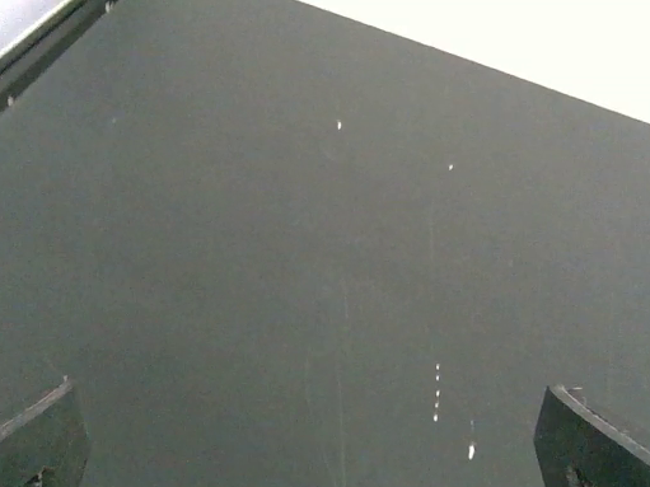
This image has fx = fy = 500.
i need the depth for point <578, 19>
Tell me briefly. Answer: The camera is 46.1 cm from point <578, 19>.
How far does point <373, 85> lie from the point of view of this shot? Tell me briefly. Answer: I'd estimate 40.6 cm.
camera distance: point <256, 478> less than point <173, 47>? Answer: yes
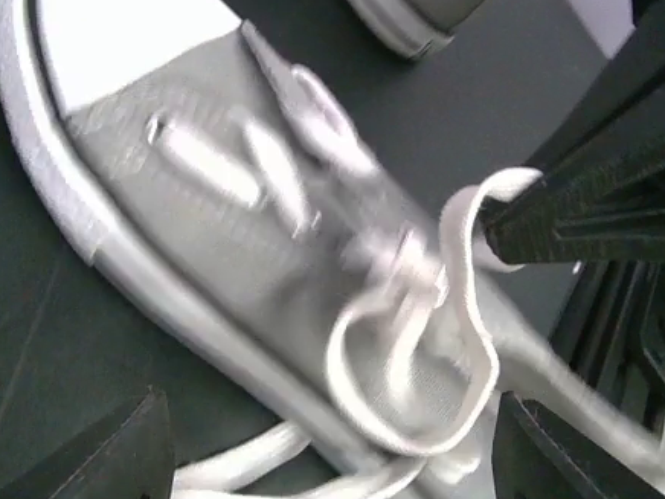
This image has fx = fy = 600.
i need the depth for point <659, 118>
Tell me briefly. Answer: The camera is 14.2 cm from point <659, 118>.
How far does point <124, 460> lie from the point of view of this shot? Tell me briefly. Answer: I'd estimate 7.6 cm.
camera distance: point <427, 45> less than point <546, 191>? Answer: no
